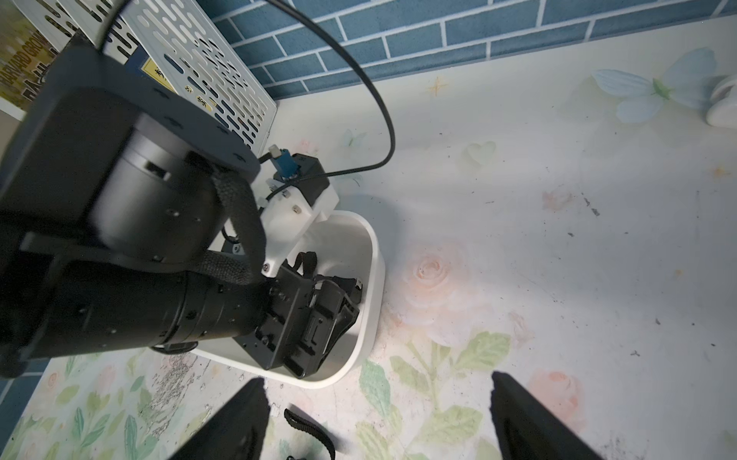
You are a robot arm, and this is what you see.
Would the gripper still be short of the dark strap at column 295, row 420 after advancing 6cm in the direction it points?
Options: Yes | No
Yes
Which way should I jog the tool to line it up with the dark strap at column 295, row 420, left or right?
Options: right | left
left
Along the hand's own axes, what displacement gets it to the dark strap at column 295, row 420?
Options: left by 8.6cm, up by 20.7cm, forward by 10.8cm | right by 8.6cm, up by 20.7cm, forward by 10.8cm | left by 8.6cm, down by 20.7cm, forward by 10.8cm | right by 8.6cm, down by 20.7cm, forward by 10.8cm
left by 8.6cm, down by 20.7cm, forward by 10.8cm
